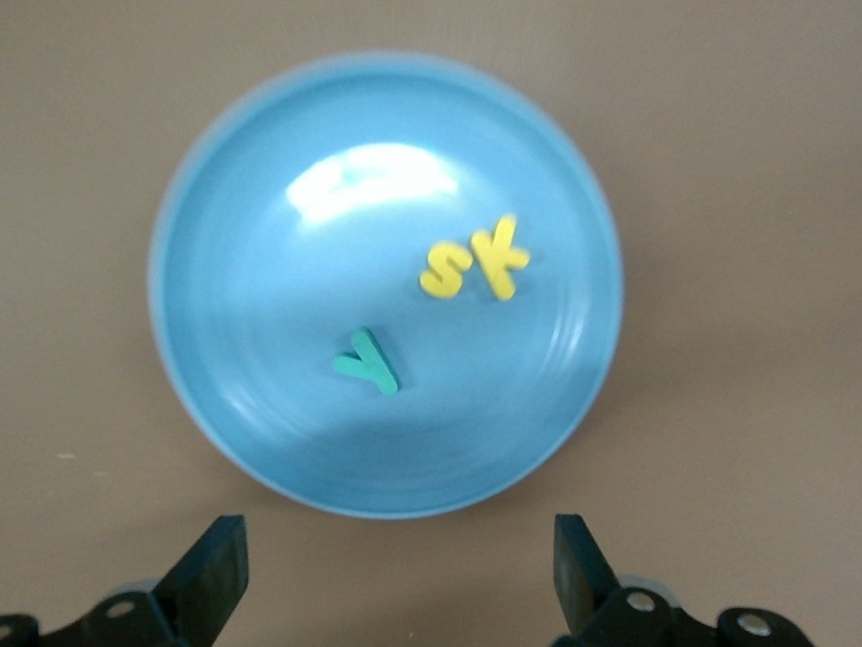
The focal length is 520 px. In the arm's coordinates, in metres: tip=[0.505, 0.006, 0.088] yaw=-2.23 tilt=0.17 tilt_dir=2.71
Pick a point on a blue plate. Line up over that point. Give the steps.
Blue plate: pixel (375, 390)
Spot straight below the gripper: (406, 412)
Error right in the picture ≈ -0.014 m
Error up in the picture ≈ 0.011 m
Picture right, in the arm's axes = (cos(yaw), sin(yaw)) = (cos(-2.23), sin(-2.23)) = (-0.612, -0.790)
Picture up, in the arm's axes = (-sin(yaw), cos(yaw)) = (0.790, -0.612)
Move = error right × picture right + error up × picture up = -0.014 × (-0.612, -0.790) + 0.011 × (0.790, -0.612) = (0.017, 0.004) m
New position = tip + move = (0.505, 0.006) + (0.017, 0.004) = (0.522, 0.010) m
Length of the move = √(0.017² + 0.004²) = 0.017 m
Already lined up (within 0.02 m)? 0.017 < 0.02, so yes
